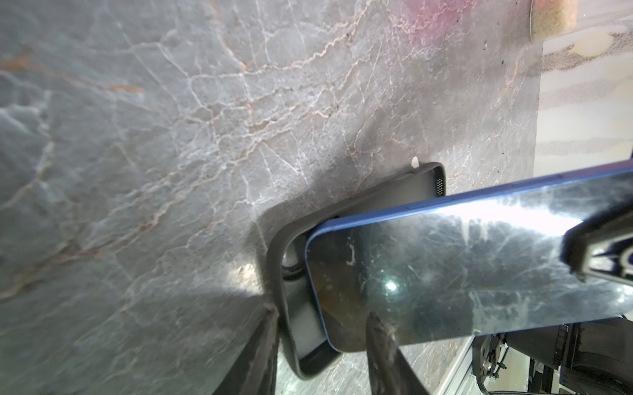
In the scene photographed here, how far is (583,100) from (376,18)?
21.89 inches

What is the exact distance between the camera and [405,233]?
0.300 ft

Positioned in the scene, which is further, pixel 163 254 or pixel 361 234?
pixel 361 234

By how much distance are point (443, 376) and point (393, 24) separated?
30.9 centimetres

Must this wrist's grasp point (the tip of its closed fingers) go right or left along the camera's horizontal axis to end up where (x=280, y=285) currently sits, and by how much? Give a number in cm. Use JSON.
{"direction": "left", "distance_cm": 1.7}

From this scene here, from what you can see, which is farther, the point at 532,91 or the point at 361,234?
the point at 532,91

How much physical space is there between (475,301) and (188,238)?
120 mm

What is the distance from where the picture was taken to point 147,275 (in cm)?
6.9

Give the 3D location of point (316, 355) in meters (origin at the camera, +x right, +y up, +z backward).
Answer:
(-0.004, -0.078, -0.115)

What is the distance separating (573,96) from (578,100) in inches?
0.46

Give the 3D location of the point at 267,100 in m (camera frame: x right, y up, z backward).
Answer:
(-0.022, 0.035, -0.088)

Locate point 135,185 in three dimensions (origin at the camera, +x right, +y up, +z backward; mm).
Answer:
(-56, 3, -66)

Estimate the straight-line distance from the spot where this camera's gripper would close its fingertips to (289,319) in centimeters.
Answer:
1.8

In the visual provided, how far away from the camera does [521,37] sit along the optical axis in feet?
0.955

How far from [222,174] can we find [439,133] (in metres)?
0.167

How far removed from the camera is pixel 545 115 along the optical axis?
463 millimetres

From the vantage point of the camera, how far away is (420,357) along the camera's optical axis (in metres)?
0.198

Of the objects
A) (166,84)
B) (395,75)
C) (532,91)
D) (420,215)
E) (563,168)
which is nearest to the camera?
(166,84)

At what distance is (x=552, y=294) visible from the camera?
97 millimetres

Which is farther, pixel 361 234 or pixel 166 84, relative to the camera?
pixel 361 234

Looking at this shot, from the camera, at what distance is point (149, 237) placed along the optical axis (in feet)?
0.226

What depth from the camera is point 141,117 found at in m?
0.065

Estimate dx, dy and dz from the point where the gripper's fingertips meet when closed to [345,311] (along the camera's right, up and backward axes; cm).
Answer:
(1.1, 0.0, -0.8)

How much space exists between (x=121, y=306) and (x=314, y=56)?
0.111 meters

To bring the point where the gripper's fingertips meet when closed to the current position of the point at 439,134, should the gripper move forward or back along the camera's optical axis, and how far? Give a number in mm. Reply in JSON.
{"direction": "forward", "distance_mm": 84}

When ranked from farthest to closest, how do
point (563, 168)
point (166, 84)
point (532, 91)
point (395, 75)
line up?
point (563, 168) → point (532, 91) → point (395, 75) → point (166, 84)

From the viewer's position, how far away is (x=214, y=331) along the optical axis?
8.4cm
